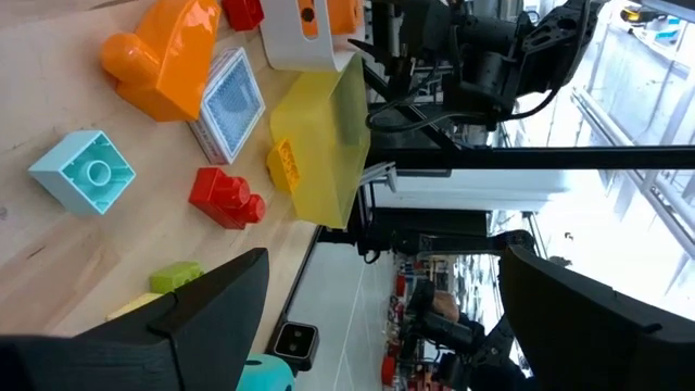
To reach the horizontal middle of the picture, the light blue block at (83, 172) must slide right.
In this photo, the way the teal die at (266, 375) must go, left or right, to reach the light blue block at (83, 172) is left.
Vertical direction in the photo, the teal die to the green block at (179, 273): up.
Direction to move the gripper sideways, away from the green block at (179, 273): right.
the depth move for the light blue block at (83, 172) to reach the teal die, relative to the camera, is farther
